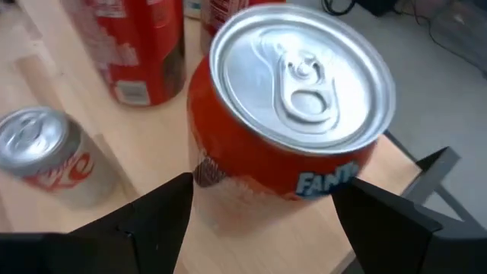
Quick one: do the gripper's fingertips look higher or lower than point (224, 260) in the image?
higher
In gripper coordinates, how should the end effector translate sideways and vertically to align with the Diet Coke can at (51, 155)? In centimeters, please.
left: 16.1, down: 2.5
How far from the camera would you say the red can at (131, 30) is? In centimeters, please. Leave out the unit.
12.7
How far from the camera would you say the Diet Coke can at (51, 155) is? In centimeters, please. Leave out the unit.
19.3
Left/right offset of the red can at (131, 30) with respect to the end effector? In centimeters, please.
left: 6.8
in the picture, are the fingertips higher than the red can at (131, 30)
no
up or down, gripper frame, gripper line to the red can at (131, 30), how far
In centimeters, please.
up: 6.3
